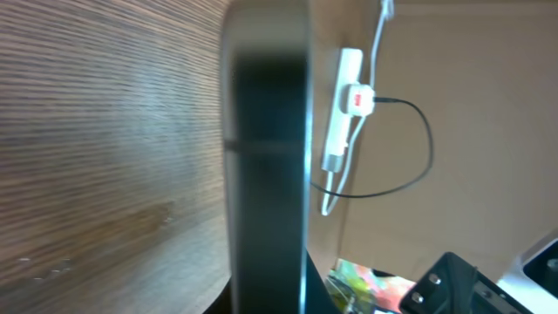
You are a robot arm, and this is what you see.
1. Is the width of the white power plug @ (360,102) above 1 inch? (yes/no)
yes
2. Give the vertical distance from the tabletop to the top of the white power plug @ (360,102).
2.2 inches
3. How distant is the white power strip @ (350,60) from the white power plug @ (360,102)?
2.8 inches
